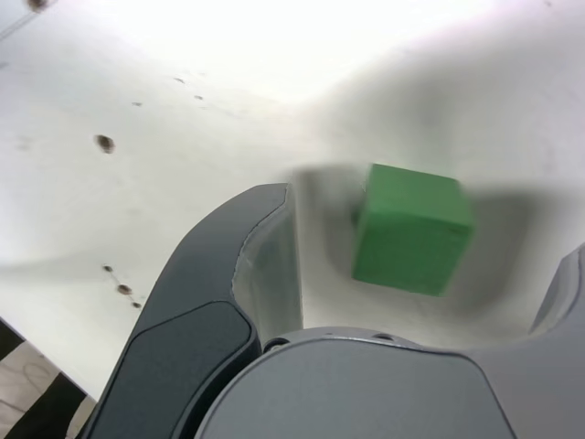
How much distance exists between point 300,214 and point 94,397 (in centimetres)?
34.4

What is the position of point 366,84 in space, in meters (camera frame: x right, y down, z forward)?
(0.033, -0.057, 0.150)

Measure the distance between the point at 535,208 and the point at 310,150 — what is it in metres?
0.109

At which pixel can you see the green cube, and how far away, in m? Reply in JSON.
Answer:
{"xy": [411, 229], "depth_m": 0.139}

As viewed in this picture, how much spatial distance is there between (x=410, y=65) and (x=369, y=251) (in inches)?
3.02

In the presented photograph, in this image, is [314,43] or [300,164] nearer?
[314,43]

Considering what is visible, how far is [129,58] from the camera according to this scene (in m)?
0.163

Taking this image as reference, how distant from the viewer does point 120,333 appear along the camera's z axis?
0.974ft

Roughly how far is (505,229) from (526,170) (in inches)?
1.26

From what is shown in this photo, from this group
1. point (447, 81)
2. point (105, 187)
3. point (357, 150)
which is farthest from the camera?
point (105, 187)

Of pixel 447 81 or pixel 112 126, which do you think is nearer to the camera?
pixel 447 81

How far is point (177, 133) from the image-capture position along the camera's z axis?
0.180 m

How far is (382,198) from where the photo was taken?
0.466 feet

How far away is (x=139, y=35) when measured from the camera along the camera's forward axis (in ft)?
0.513

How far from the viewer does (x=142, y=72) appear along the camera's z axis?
166mm

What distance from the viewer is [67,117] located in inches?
7.38

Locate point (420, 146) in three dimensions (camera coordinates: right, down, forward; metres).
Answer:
(0.059, -0.033, 0.160)

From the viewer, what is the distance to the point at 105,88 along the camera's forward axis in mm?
174
